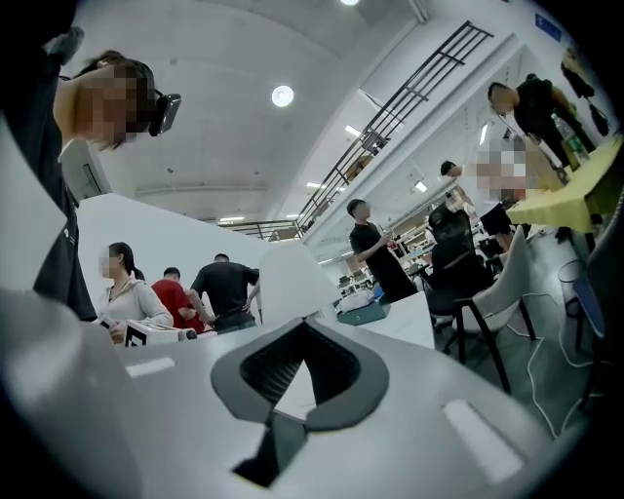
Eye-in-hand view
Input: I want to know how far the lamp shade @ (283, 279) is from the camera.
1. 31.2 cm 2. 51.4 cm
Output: 1.
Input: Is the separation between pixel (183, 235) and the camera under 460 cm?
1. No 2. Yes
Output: 2.
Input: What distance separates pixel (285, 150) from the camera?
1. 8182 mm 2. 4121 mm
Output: 2.
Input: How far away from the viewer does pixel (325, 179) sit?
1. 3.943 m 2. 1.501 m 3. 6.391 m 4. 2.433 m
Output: 1.
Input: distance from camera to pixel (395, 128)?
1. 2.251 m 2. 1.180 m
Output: 1.
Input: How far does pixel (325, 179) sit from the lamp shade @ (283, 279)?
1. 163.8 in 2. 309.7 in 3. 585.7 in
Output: 1.
